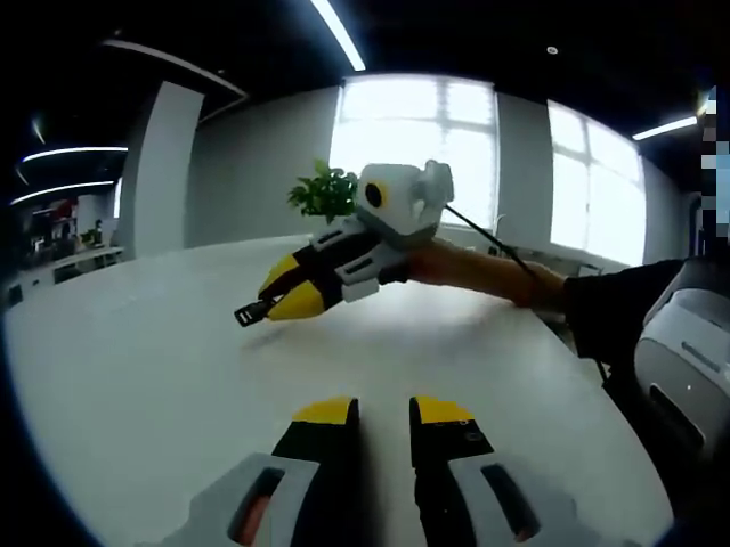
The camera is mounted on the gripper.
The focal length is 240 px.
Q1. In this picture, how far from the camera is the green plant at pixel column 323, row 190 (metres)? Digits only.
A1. 1.005

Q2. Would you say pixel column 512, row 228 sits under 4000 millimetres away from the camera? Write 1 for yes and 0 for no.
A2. 1

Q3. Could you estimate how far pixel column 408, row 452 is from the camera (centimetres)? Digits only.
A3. 9.5

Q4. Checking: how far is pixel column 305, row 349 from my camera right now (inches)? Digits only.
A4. 7.5

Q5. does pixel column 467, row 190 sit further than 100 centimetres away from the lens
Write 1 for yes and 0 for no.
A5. 1

